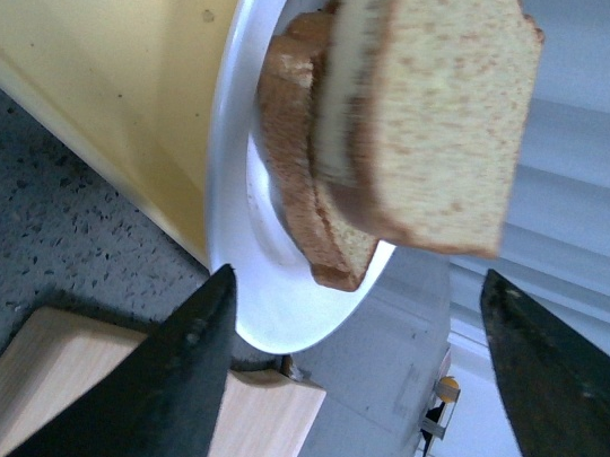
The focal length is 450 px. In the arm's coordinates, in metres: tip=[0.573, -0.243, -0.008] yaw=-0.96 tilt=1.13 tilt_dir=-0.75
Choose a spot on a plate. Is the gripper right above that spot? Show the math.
Plate: pixel (287, 313)
Going straight down, the gripper lands at: (215, 246)
Offset right in the image: about 0.043 m
Offset up in the image: about -0.046 m
Image right, in the arm's axes = (cos(yaw), sin(yaw)) = (cos(-0.96), sin(-0.96)) = (0.574, -0.819)
Image up, in the arm's axes = (-sin(yaw), cos(yaw)) = (0.819, 0.574)
Move = offset right * image right + offset up * image up = 0.043 * (0.574, -0.819) + (-0.046) * (0.819, 0.574) = (-0.013, -0.062) m
New position = tip + move = (0.573, -0.243) + (-0.013, -0.062) = (0.560, -0.305) m
Distance to move = sqrt((-0.013)^2 + (-0.062)^2) = 0.063 m
Lined up (within 0.02 m)? 0.063 >= 0.02, so no
